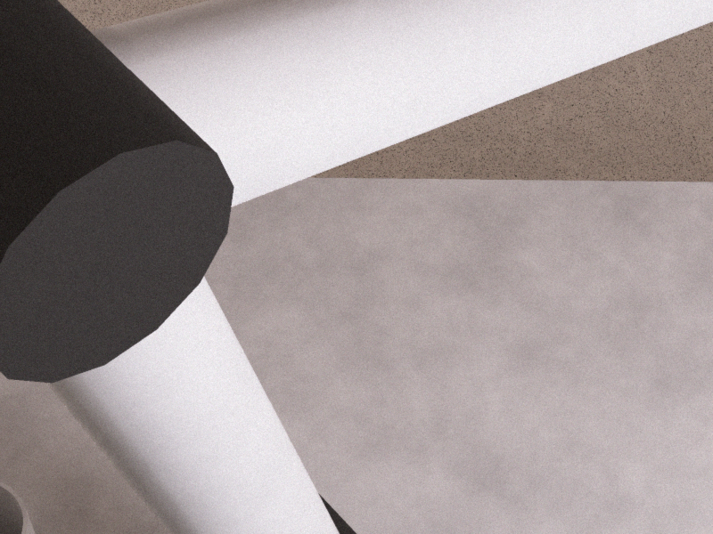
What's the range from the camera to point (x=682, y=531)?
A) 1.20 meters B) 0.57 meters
A)
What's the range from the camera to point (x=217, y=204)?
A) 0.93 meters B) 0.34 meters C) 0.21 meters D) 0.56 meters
D)
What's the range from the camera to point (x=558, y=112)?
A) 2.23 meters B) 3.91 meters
A)
